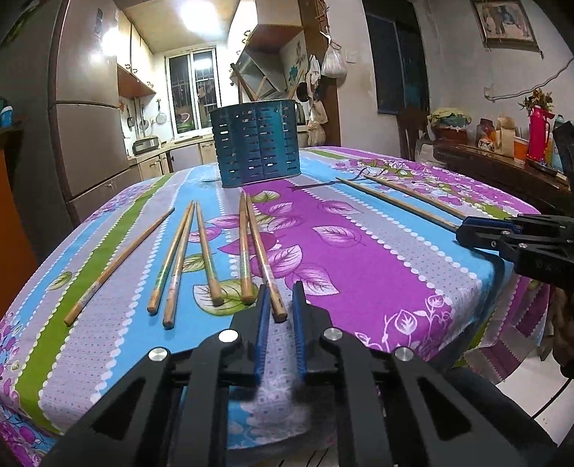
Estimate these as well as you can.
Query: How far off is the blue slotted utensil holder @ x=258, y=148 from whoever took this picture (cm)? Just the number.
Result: 36.3
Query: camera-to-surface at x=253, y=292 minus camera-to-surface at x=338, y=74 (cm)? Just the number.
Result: -105.2
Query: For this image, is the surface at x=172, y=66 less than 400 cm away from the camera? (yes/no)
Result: Yes
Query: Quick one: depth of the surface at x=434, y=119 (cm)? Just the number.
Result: 154.6
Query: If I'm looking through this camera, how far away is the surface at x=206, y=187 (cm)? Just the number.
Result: 40.5
